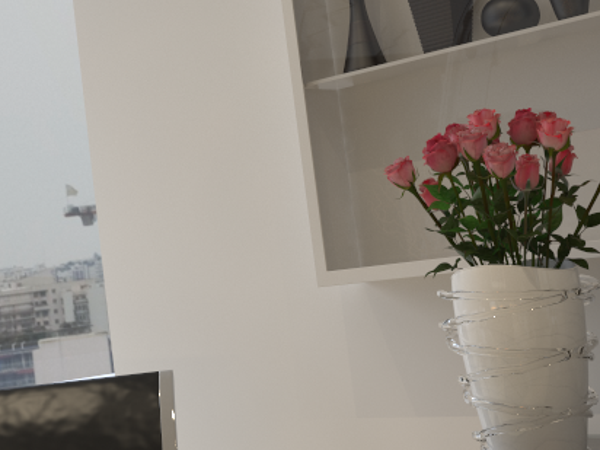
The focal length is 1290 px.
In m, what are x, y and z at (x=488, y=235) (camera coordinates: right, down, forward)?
(0.33, 0.02, 2.30)

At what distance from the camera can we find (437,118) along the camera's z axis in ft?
9.00

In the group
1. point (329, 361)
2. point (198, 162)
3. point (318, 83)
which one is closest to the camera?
point (318, 83)

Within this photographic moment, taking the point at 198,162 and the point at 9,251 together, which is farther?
the point at 9,251

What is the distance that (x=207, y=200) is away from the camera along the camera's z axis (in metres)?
3.39

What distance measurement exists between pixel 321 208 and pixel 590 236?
0.65 m

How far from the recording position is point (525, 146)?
2.32 meters

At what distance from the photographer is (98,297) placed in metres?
6.67

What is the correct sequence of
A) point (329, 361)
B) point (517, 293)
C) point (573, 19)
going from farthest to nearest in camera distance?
point (329, 361) > point (573, 19) > point (517, 293)

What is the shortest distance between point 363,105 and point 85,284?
3.98 m

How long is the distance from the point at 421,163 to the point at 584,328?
636 millimetres

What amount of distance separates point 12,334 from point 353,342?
3633 mm

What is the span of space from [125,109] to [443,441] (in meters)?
1.28

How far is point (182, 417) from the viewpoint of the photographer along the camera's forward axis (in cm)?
348

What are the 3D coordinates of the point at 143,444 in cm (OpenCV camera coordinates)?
(-37, 51, 302)

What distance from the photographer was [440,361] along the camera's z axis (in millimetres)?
2970

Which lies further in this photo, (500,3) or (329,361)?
(329,361)

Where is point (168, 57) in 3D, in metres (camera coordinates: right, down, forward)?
(-0.35, -0.45, 3.45)

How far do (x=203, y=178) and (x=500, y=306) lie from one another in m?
1.35

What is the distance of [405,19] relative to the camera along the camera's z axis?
2779 millimetres

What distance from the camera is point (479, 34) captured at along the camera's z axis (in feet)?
8.76

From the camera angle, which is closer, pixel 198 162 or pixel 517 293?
pixel 517 293

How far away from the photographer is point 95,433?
3.04 metres
